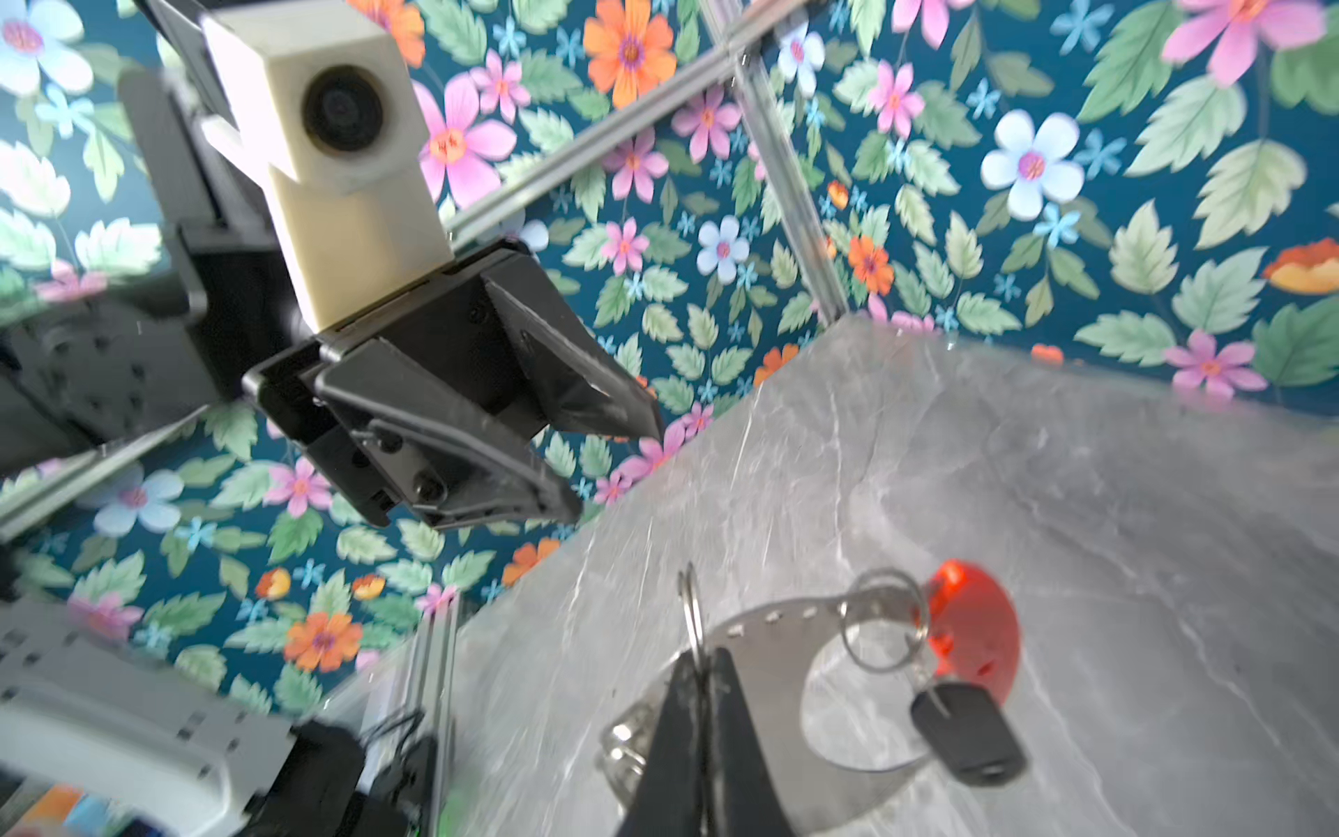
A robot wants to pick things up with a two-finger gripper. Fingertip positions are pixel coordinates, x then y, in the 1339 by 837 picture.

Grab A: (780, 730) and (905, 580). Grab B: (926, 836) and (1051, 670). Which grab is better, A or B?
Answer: B

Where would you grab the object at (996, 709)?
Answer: [[887, 681], [902, 581]]

